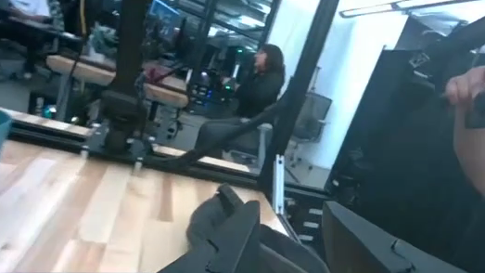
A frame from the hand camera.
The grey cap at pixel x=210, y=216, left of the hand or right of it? left
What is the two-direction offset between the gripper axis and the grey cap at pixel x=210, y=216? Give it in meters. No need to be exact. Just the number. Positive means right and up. (-0.10, -0.19)
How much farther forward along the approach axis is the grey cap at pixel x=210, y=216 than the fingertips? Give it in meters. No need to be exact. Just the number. 0.33
